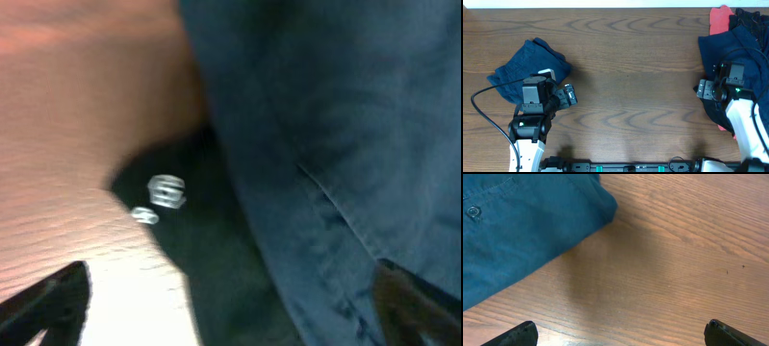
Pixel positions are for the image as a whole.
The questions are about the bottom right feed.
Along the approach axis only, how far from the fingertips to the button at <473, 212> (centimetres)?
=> To be level with the button at <473, 212>, the gripper must still advance 15.8 cm.
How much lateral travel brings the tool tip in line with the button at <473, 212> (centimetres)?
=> To line the gripper up with the button at <473, 212>, it needs to move 18.6 cm left.
